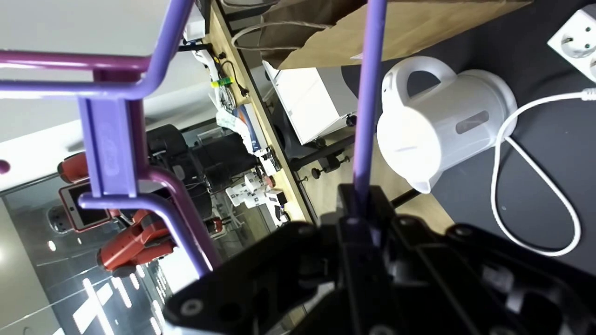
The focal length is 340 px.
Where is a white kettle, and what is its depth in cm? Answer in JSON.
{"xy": [437, 127], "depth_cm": 46.3}
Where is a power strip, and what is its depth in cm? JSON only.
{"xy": [572, 42], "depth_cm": 41.5}
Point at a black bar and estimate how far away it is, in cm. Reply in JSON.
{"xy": [340, 144], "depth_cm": 197.5}
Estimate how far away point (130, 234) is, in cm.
201.1
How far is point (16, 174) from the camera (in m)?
2.158
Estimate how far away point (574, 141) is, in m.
0.478
